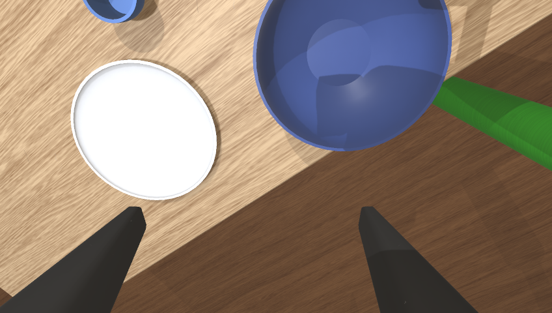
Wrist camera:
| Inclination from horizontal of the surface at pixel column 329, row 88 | 30 degrees |
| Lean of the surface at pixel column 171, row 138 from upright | 90 degrees |
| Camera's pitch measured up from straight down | 23 degrees |
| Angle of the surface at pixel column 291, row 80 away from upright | 50 degrees |
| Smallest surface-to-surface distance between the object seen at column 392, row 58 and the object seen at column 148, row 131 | 8 centimetres |
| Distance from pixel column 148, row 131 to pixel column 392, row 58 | 28 centimetres |
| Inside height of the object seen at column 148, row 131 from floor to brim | 1 centimetre |
